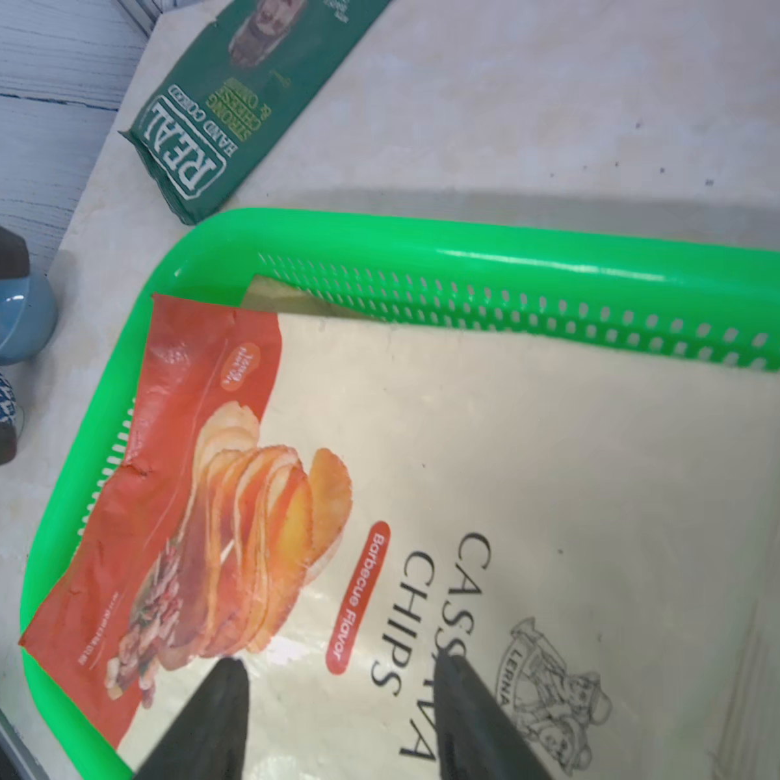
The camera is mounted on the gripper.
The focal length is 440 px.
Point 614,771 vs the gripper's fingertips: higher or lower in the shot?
lower
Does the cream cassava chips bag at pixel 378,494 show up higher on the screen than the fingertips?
yes
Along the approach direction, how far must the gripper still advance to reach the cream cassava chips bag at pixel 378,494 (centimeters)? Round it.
7
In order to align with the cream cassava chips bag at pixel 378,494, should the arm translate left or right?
right
